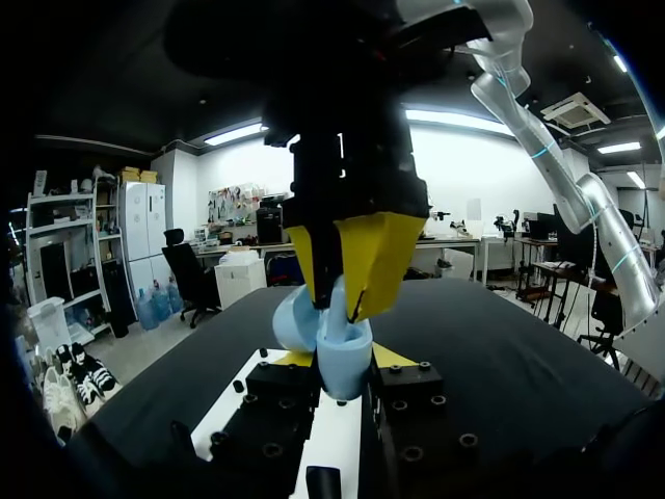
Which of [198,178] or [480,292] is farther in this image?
[198,178]

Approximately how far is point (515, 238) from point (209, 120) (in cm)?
470.5

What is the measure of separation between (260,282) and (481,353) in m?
2.286

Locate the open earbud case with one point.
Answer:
[342,359]

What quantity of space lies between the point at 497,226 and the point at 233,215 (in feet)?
12.969

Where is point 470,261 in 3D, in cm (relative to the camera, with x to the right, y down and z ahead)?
(150.9, -0.5, 241.5)

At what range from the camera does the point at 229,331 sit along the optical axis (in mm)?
368

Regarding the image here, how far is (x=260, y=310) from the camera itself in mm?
483

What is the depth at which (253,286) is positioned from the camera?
208.5cm

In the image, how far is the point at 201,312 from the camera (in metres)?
2.299

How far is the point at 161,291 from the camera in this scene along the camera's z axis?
6.689ft

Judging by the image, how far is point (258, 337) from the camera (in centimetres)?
35.1

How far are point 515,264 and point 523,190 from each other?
1.316 metres

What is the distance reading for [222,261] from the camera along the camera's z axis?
2057mm

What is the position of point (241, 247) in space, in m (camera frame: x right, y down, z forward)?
(-1.271, -0.167, 2.410)

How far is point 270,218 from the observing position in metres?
2.597

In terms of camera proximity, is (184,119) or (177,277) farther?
(184,119)

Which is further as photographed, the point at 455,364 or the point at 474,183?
the point at 474,183
